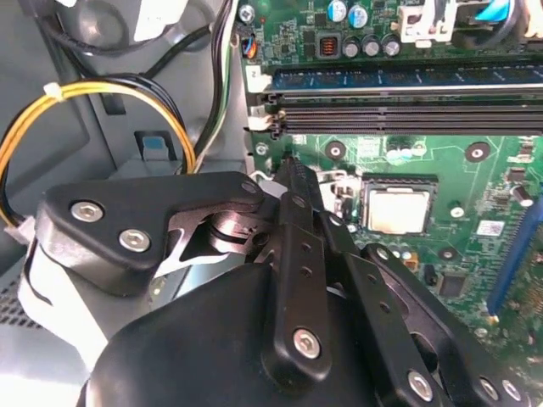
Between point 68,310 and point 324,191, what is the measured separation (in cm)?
15.6

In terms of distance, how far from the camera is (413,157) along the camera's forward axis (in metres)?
0.188

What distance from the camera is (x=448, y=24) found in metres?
0.128

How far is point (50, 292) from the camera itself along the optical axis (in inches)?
2.90

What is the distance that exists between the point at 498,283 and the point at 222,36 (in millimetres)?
227

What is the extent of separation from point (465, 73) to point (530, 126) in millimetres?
49

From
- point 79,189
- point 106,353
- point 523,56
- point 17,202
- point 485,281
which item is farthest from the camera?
point 485,281

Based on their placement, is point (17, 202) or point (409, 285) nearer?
point (409, 285)

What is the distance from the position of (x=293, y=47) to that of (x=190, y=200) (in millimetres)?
110

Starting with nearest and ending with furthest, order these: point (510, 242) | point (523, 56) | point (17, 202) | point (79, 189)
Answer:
point (79, 189) → point (523, 56) → point (17, 202) → point (510, 242)

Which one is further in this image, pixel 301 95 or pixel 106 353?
pixel 301 95

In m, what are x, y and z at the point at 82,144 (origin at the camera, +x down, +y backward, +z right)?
(-0.036, -0.216, -0.121)

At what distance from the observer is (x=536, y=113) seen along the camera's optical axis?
0.157m

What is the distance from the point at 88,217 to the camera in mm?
71

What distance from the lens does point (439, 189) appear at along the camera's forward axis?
7.71 inches

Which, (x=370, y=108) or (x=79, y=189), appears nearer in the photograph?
(x=79, y=189)

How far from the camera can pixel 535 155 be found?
0.174 m

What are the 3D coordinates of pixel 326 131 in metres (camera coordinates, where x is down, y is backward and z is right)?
(-0.038, -0.184, 0.031)

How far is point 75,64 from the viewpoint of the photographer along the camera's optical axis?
20.1 cm

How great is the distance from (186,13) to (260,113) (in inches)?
2.60

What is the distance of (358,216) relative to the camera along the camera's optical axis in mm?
215

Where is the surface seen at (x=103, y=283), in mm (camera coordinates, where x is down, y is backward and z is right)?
(17, -70, -35)
